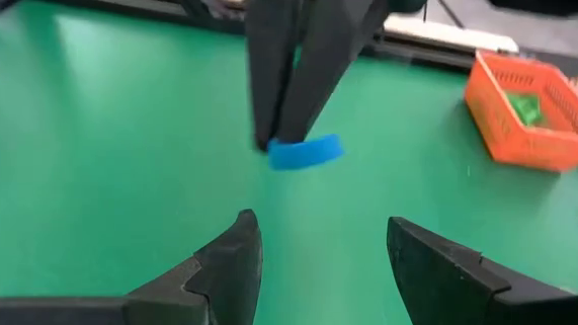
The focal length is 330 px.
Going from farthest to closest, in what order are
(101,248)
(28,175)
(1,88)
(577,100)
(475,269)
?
1. (577,100)
2. (1,88)
3. (28,175)
4. (101,248)
5. (475,269)

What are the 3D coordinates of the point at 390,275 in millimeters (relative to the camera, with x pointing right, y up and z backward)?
(77, -86, -245)

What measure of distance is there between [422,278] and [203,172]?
22.9 cm

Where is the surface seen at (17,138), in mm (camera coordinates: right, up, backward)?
(-225, 20, -277)

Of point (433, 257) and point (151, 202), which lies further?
point (151, 202)

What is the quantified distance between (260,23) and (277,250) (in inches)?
7.46

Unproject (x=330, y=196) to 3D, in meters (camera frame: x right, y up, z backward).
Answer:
(0.037, -0.030, -0.289)

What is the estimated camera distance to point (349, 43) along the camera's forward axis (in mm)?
83

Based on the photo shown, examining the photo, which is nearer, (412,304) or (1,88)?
(412,304)

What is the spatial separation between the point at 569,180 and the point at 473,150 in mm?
112

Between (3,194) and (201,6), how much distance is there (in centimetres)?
30.4

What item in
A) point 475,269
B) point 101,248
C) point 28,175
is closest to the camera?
point 475,269

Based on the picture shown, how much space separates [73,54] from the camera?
0.36m

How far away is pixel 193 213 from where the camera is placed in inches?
10.07

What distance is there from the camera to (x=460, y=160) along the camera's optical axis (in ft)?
1.15

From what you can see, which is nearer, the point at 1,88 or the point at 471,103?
the point at 1,88

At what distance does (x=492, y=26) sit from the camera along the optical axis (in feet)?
9.67

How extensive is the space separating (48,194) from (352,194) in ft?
0.79

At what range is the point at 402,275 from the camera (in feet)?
0.31

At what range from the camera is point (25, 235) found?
0.733 feet

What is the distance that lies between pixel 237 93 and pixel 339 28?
0.29m

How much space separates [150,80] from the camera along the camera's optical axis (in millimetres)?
356

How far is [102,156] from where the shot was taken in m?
0.28
